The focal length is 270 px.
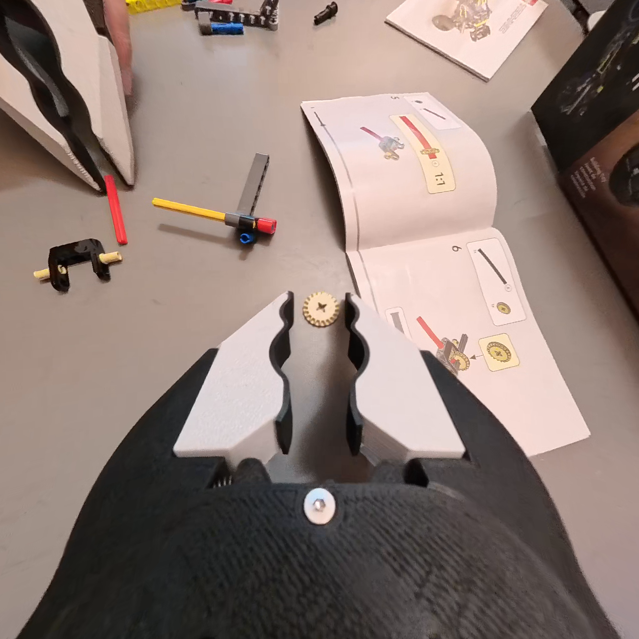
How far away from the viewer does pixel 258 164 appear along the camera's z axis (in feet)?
0.562

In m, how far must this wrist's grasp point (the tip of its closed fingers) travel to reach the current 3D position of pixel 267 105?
0.152

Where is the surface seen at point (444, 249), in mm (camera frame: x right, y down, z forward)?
(80, -45, 172)

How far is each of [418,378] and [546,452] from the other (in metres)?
0.124

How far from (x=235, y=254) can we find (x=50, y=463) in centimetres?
13.3

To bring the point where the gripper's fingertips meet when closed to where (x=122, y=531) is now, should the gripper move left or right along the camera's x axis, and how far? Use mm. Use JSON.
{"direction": "left", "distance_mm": 36}

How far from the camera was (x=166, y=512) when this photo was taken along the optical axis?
52 mm

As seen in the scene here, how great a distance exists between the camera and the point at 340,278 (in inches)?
6.41

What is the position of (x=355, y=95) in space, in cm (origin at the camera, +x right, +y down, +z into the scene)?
(2.8, -17.2, 20.6)

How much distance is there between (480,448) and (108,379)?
160mm

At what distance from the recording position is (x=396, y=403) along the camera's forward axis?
74mm

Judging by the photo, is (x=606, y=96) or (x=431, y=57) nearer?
(x=606, y=96)

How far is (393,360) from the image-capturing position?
8.9cm

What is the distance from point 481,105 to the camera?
21.6 cm

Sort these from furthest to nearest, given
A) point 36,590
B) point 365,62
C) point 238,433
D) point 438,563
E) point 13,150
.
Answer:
point 365,62
point 13,150
point 36,590
point 238,433
point 438,563

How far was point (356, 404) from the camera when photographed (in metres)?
0.074

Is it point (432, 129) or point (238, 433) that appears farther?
point (432, 129)

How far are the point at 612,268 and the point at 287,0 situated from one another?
13.07 inches

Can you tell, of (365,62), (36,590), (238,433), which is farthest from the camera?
(365,62)

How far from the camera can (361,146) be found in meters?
0.167

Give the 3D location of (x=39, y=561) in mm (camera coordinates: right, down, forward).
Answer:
(-117, 101, 112)

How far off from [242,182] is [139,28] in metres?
0.161

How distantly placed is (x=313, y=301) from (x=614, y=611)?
20.8 cm

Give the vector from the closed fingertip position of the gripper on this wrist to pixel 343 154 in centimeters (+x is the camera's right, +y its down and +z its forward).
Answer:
(1.4, -8.5, 1.0)

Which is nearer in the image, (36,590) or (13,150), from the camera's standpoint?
(36,590)

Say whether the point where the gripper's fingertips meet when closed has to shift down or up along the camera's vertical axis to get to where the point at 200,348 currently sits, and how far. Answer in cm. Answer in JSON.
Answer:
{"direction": "down", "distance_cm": 3.0}

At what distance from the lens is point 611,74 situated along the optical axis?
0.532 ft
